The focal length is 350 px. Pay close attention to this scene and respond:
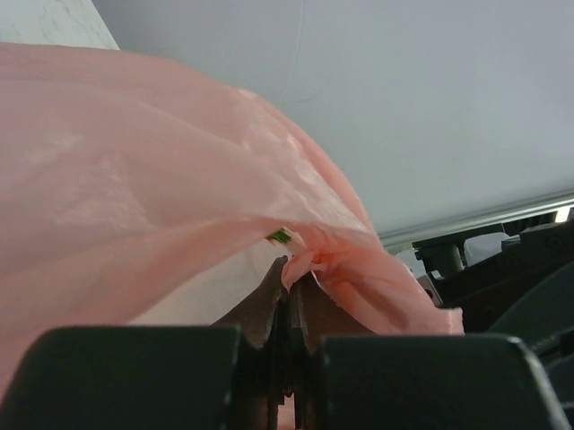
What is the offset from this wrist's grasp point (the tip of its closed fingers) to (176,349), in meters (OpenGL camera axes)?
(-0.009, 0.006, 0.117)

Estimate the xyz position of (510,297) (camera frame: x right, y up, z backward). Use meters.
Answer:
(0.096, -0.036, -0.152)

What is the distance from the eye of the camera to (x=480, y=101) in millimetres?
644

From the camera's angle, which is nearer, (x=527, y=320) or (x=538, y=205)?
(x=527, y=320)

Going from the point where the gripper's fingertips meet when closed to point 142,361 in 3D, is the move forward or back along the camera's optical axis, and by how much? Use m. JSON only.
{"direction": "back", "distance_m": 0.117}

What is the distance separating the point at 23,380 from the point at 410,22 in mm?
650

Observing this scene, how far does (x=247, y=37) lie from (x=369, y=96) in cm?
23.3

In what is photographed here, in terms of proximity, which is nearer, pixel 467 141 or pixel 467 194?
pixel 467 141

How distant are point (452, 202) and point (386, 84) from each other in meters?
0.337

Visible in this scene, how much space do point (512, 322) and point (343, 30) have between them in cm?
54.2

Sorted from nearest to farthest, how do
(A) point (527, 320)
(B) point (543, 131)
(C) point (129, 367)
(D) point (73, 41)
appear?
(C) point (129, 367) → (A) point (527, 320) → (D) point (73, 41) → (B) point (543, 131)

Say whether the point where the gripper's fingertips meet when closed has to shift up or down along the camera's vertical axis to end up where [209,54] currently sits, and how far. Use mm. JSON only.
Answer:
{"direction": "up", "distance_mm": 284}

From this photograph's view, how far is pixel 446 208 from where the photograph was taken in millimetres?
808

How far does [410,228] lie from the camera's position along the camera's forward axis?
2.736 ft

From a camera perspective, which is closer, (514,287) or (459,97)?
(514,287)

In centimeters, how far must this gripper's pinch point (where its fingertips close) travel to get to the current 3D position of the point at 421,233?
73.7

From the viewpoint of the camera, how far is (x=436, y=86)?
2.041ft

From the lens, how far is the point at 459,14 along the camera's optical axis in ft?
1.805

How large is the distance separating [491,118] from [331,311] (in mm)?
719

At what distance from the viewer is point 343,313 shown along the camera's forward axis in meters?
0.085

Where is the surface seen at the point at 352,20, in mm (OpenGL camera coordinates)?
(96, 309, -549)

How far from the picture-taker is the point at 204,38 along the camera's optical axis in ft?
1.821

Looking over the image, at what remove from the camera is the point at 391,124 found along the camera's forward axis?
0.667 meters

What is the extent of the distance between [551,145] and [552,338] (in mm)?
748

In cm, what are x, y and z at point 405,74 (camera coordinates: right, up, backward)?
(19.7, 24.6, -60.7)

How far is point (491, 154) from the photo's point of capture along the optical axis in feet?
2.354

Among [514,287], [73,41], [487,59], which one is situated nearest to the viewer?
[514,287]
